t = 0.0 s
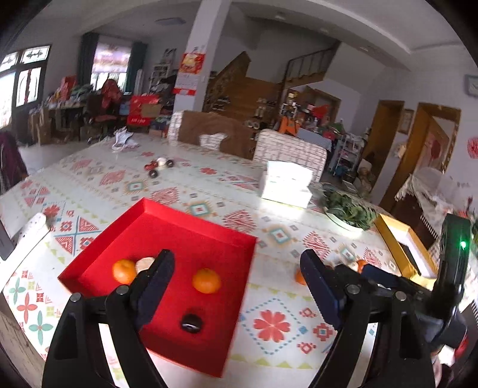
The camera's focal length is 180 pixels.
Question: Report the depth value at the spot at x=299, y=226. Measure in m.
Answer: Somewhere near 0.43 m.

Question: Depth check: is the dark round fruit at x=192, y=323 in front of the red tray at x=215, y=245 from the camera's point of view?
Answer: Yes

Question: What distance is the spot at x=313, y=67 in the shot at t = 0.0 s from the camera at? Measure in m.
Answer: Estimated at 3.50 m.

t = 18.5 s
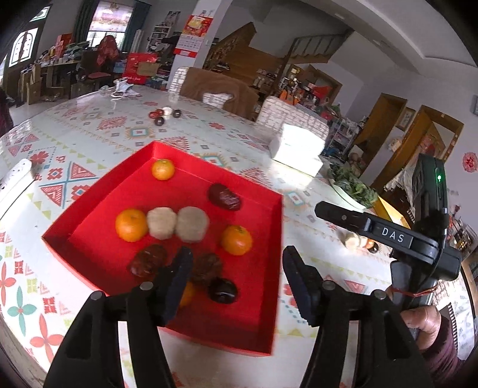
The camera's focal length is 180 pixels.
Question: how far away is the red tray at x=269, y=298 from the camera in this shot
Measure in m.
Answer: 0.17 m or so.

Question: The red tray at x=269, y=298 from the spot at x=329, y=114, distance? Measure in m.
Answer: About 3.07 m, straight-line.

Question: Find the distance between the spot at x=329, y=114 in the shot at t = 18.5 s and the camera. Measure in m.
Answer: About 2.44 m.

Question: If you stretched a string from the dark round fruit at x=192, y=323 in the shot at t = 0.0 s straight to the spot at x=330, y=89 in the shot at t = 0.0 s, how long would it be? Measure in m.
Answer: 5.18 m

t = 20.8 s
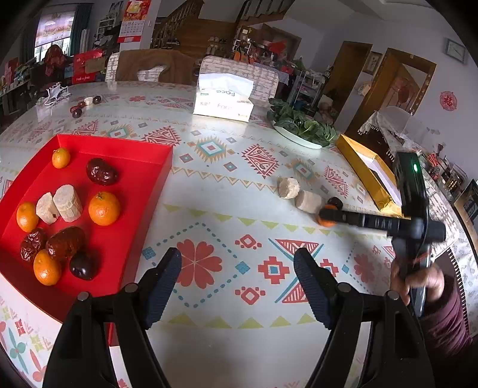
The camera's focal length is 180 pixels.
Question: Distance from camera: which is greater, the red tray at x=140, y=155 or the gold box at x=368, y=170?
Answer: My answer is the gold box.

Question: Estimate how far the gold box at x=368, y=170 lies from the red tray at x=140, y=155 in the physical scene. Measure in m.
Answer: ~0.51 m

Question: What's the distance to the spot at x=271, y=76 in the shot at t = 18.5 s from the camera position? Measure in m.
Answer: Estimated at 3.03 m.

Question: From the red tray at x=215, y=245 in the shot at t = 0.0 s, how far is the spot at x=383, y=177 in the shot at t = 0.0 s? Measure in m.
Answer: 3.31 m

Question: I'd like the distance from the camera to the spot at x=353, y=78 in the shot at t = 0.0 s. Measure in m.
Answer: 3.10 m.

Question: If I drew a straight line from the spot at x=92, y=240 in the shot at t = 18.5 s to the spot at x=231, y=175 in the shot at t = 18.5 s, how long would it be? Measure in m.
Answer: Straight line: 0.21 m.

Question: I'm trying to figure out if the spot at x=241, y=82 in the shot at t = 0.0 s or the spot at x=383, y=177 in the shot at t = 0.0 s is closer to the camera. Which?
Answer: Pretty sure it's the spot at x=383, y=177 in the shot at t = 0.0 s.

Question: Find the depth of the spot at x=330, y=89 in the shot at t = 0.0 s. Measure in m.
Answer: About 3.62 m.

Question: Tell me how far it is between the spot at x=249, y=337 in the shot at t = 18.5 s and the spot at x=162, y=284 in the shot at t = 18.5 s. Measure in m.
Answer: 0.12 m

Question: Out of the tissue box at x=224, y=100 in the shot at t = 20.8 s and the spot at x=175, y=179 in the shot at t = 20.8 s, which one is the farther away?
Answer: That's the tissue box at x=224, y=100 in the shot at t = 20.8 s.

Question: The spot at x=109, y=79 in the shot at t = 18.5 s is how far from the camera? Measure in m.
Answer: About 2.01 m from the camera.

